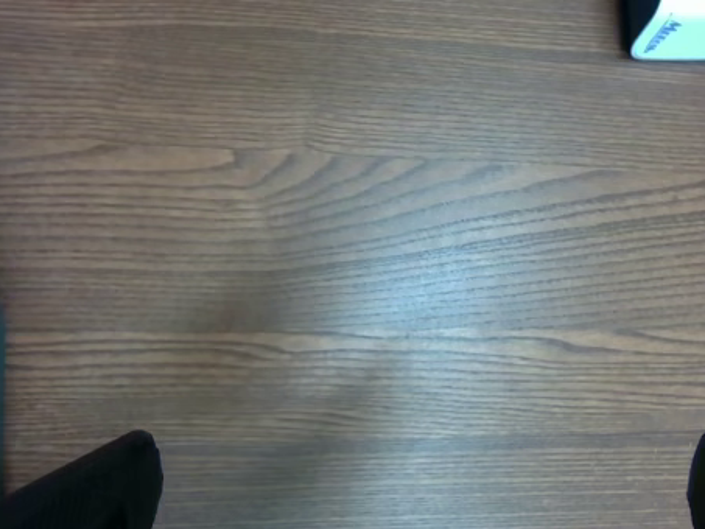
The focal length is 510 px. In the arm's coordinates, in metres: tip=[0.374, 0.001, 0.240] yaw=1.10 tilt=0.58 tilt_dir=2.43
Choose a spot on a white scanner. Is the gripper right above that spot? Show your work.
White scanner: at (682, 30)
Spot straight below the gripper: (359, 372)
Error right in the image ≈ 0.222 m
Error up in the image ≈ 0.241 m
Image right, in the arm's axes = (cos(yaw), sin(yaw)) = (cos(1.10), sin(1.10)) = (0.454, 0.891)
Image up, in the arm's axes = (-sin(yaw), cos(yaw)) = (-0.891, 0.454)
Move = error right × image right + error up × image up = 0.222 × (0.454, 0.891) + 0.241 × (-0.891, 0.454) = (-0.114, 0.307) m
Target = tip + move = (0.374, 0.001) + (-0.114, 0.307) = (0.260, 0.308) m
Distance to move = √((-0.114)² + 0.307²) = 0.327 m
Lined up (within 0.02 m)? 0.327 ≥ 0.02, so no
